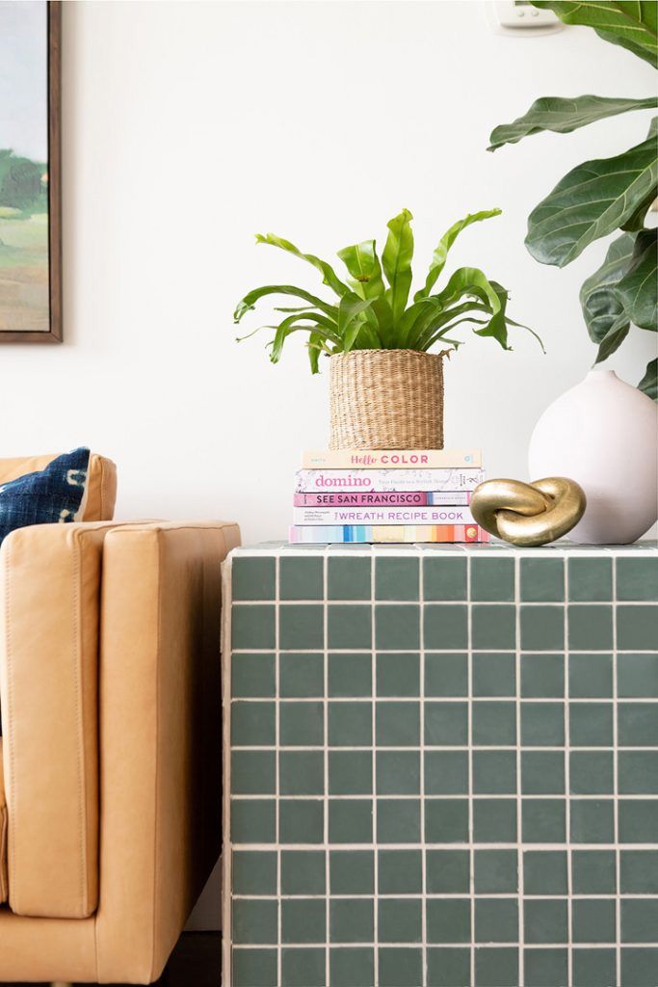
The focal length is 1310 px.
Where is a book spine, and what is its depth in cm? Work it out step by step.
Pixel: (385, 534)
Edge pixels: (291, 534), (486, 532)
Size in the image = sqrt((486 - 291)**2 + (534 - 532)**2) = 195 px
Actual size ~ 26.3 cm
Depth = focal length * actual size / size in the image = 1310 * 26.3 / 195 = 176.7 cm
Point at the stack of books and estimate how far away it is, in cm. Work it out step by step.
Pixel: (386, 496)
Edge pixels: (296, 498), (471, 493)
Size in the image = sqrt((471 - 296)**2 + (498 - 493)**2) = 175 px
Actual size ~ 23.9 cm
Depth = focal length * actual size / size in the image = 1310 * 23.9 / 175 = 178.9 cm
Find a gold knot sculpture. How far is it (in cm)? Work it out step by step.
Pixel: (529, 509)
Edge pixels: (470, 510), (586, 505)
Size in the image = sqrt((586 - 470)**2 + (510 - 505)**2) = 116 px
Actual size ~ 14.4 cm
Depth = focal length * actual size / size in the image = 1310 * 14.4 / 116 = 162.6 cm
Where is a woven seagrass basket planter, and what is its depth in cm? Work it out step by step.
Pixel: (385, 400)
Edge pixels: (329, 399), (442, 400)
Size in the image = sqrt((442 - 329)**2 + (400 - 399)**2) = 113 px
Actual size ~ 16.0 cm
Depth = focal length * actual size / size in the image = 1310 * 16.0 / 113 = 185.5 cm
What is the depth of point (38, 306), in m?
2.152
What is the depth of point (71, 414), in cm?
217.3
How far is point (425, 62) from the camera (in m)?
2.172
